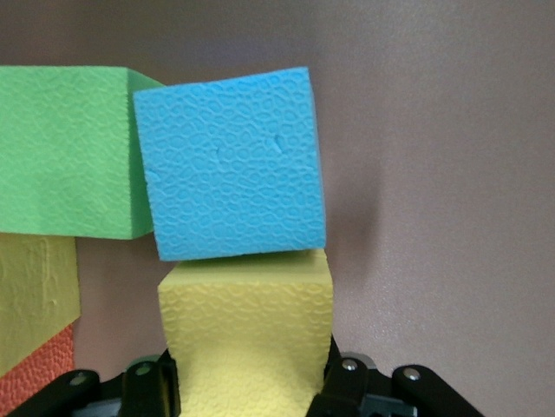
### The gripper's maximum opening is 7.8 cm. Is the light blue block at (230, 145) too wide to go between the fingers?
Nope.

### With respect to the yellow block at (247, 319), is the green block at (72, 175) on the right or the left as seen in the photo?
left

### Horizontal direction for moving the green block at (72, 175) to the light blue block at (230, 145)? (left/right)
right

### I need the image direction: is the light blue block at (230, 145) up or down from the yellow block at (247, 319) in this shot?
up

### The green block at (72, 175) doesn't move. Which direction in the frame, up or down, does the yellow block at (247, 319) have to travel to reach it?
up

